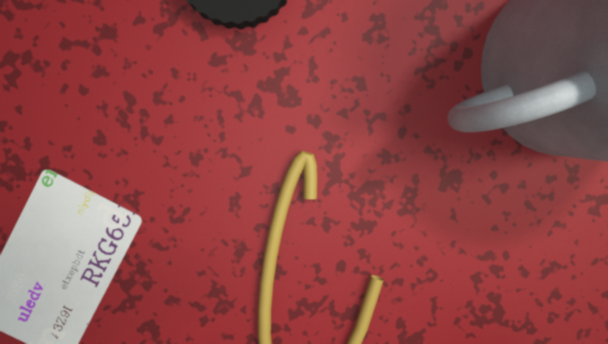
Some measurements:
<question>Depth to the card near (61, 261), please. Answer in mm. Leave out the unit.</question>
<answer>237</answer>
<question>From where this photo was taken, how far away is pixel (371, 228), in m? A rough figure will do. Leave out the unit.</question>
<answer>0.24</answer>
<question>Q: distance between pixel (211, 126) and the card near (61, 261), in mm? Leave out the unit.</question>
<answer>102</answer>
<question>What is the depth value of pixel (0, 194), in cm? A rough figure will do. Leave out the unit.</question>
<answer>23</answer>
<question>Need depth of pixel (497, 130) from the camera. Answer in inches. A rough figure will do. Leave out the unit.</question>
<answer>9</answer>
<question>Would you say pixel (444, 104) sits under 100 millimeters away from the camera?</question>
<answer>no</answer>
